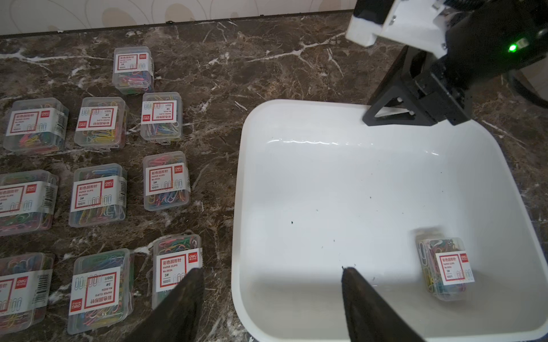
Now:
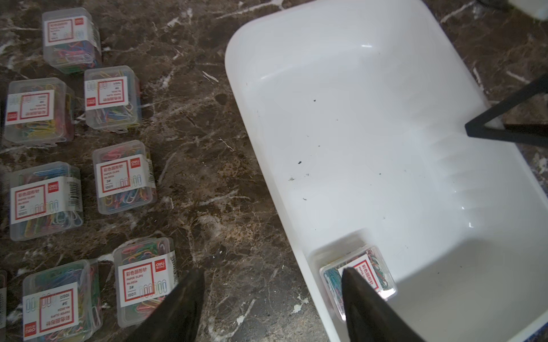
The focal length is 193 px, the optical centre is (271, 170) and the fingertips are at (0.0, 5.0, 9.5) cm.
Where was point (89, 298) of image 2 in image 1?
[127, 283]
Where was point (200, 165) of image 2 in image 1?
[228, 176]
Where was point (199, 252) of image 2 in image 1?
[223, 251]
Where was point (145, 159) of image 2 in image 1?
[185, 167]
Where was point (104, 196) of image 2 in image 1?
[149, 195]
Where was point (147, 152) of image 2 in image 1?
[186, 162]
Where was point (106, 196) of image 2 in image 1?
[150, 195]
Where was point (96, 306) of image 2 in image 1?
[130, 292]
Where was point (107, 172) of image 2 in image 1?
[154, 175]
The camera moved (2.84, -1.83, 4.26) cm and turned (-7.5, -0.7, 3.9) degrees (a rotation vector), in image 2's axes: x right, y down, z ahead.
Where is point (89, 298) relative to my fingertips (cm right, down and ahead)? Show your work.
Match in image 1: (127, 283)
Lens distortion: small
Corrected for the turn = (127, 283) rotated by (7.5, 0.7, -3.9) degrees = (147, 259)
Parallax in x = 147 - 89 = 58 px
Pixels from centre = 147 - 271 = -124 px
Depth = (focal length · move right - pixels from centre · move ahead) / parallax = (193 · 2.84 - (-124) · 4.26) / 58 = (548.12 - (-528.24)) / 58 = 1076.36 / 58 = 18.6 cm
Right of the camera ≈ -17.7 cm
Down from the camera ≈ 11.7 cm
Offset = (right, down, depth) - fingertips = (-17.7, 11.7, 18.6) - (0.0, 5.0, 9.5) = (-17.7, 6.7, 9.1) cm
Would closing now pinch that exact spot? no
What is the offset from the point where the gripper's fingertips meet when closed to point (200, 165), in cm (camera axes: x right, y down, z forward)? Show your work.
Match in image 1: (228, 176)
Lens distortion: small
Corrected for the turn = (228, 176) rotated by (7.5, 0.7, -3.9) degrees = (230, 154)
Parallax in x = 230 - 200 = 30 px
Pixels from centre = 230 - 271 = -41 px
Depth = (focal length · move right - pixels from centre · move ahead) / parallax = (193 · 2.84 - (-41) · 4.26) / 30 = (548.12 - (-174.66)) / 30 = 722.78 / 30 = 24.1 cm
Right of the camera = (x - centre x) · depth / focal length = (200 - 271) · 24.1 / 193 = -8.9 cm
Down from the camera = (y - centre y) · depth / focal length = (165 - 170) · 24.1 / 193 = -0.6 cm
Offset = (right, down, depth) - fingertips = (-8.9, -0.6, 24.1) - (0.0, 5.0, 9.5) = (-8.9, -5.6, 14.6) cm
Would closing now pinch that exact spot? no
